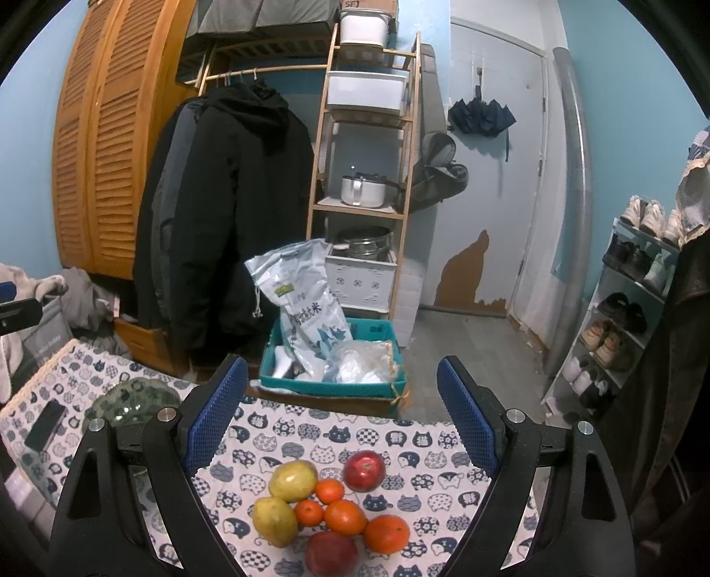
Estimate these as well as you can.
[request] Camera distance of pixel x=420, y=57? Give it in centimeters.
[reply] 66.5 centimeters.
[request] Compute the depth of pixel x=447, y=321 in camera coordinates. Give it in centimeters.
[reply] 165.4 centimeters.
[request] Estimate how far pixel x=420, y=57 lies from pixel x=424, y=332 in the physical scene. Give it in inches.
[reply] 53.5 inches.
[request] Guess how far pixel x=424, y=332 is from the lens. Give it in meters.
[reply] 1.505 meters.
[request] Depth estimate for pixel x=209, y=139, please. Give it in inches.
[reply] 22.4 inches.
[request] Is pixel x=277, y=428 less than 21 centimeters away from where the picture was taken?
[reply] No.
